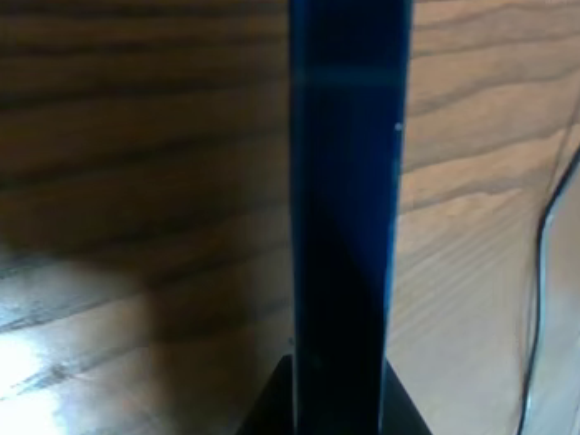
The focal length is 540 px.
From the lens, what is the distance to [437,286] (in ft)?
0.657

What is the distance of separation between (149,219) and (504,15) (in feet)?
0.452

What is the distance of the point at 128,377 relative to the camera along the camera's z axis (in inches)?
4.65

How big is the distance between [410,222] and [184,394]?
0.087 meters

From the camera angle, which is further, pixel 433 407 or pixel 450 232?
pixel 433 407

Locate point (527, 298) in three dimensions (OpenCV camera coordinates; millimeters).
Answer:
(126, 43, 275)

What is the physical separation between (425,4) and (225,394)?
11.7 centimetres

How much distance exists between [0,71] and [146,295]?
0.051 m

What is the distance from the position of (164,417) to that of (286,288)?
42 mm

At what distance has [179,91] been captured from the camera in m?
0.104

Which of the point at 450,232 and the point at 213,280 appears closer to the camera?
the point at 213,280

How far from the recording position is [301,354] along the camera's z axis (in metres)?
0.063

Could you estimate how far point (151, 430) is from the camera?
0.127 meters

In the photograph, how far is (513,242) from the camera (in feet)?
0.782

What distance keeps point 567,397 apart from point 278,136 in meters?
0.390

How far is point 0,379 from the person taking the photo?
99 millimetres

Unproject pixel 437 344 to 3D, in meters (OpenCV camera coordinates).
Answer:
(0.060, 0.052, 0.216)

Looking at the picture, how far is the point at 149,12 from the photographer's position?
0.311 feet

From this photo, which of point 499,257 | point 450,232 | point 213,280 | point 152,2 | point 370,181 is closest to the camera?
point 370,181

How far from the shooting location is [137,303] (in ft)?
0.372

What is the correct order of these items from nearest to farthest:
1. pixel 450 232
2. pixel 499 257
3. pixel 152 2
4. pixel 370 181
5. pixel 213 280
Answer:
1. pixel 370 181
2. pixel 152 2
3. pixel 213 280
4. pixel 450 232
5. pixel 499 257

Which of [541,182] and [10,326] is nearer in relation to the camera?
[10,326]

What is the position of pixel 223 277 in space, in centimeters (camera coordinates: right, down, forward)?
(-1.5, 1.4, 12.7)
